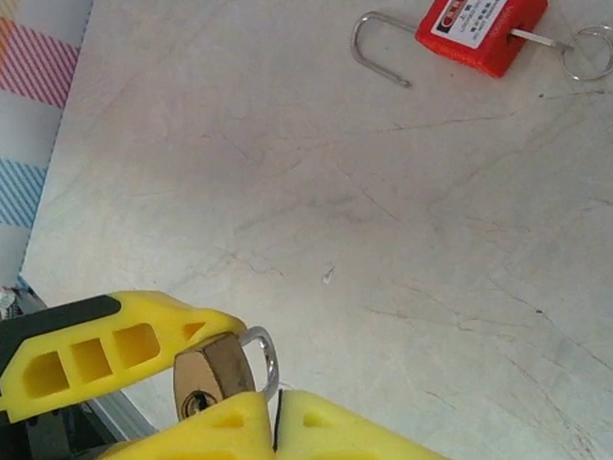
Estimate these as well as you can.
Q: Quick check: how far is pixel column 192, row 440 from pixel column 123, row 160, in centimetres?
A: Roughly 48 centimetres.
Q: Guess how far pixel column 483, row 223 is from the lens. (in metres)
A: About 0.25 metres.
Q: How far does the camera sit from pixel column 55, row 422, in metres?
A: 0.17 metres.
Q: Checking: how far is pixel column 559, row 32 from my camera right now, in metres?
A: Somewhere near 0.24 metres.
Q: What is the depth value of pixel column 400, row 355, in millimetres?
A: About 266 millimetres.
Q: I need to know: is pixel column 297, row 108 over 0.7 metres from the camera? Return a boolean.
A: false
